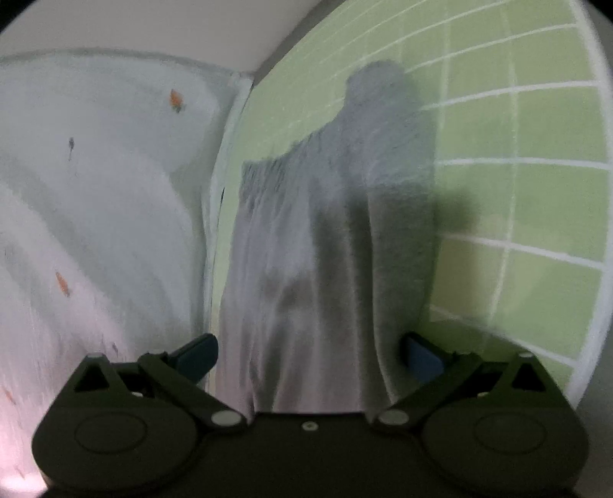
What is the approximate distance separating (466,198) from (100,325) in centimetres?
69.4

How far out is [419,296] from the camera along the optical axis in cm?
14.3

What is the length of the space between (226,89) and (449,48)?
0.623m

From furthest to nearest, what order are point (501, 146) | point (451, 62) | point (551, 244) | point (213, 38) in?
1. point (213, 38)
2. point (451, 62)
3. point (501, 146)
4. point (551, 244)

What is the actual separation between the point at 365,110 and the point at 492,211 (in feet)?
0.415

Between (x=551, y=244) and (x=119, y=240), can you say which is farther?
(x=119, y=240)

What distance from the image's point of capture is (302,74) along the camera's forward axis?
334mm

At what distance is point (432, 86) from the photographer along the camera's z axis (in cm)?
14.7

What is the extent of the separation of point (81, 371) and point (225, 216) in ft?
1.821

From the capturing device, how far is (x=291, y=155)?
1.001ft

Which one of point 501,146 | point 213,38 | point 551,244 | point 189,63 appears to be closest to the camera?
point 551,244

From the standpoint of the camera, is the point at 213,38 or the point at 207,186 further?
the point at 207,186

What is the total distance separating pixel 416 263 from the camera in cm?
14.5

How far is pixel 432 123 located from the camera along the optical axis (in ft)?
0.481

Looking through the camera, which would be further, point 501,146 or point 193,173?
point 193,173

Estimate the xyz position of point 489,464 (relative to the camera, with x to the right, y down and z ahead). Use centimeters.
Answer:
(3.3, 3.7, 3.6)

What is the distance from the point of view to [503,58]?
0.100 meters

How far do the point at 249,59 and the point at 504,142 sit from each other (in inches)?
24.18

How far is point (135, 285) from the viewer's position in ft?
1.801

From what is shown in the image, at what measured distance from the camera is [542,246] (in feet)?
0.299

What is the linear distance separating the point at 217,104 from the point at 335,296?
24.34 inches

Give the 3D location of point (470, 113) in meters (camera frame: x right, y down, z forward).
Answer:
(0.087, -0.086, 0.124)

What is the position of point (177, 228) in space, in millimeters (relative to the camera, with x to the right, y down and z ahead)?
(-309, -88, 589)
